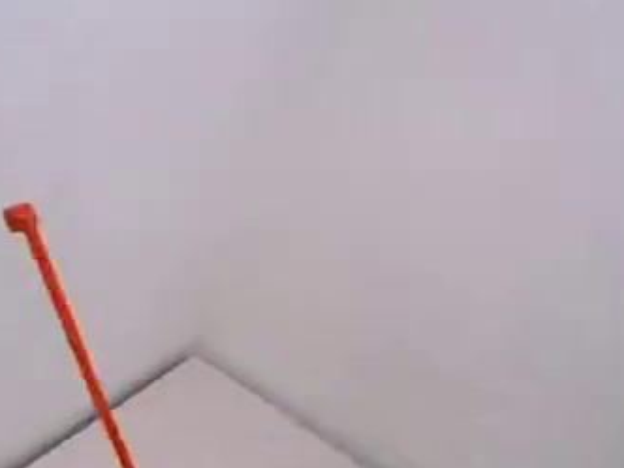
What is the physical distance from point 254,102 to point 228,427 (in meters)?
0.433

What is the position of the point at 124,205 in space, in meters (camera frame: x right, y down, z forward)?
(-0.183, -0.027, 0.714)

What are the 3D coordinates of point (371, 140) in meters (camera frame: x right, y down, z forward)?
(0.073, -0.116, 0.963)

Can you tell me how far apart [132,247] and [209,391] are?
34.6 cm

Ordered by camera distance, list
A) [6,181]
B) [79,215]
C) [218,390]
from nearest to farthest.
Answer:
[6,181] → [79,215] → [218,390]

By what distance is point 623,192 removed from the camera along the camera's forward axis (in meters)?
0.871

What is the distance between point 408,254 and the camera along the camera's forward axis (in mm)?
974

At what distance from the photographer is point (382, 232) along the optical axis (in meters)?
0.981

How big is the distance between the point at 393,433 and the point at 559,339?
0.263 m

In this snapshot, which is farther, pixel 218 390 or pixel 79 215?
pixel 218 390

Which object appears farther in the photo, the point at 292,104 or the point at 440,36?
the point at 292,104

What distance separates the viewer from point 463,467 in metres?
1.002

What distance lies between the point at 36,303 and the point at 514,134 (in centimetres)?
57.5

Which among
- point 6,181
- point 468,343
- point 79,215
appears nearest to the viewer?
point 6,181

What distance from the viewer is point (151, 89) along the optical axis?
663 millimetres

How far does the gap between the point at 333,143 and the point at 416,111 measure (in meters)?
0.113

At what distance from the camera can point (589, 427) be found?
3.053ft

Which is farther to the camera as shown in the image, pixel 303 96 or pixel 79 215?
pixel 303 96

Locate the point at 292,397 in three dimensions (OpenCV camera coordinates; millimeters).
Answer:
(-30, 243, 1076)

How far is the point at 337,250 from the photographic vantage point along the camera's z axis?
100.8cm

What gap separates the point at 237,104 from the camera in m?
0.840

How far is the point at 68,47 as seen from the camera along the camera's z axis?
1.761ft

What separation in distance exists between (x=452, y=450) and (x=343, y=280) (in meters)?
0.278
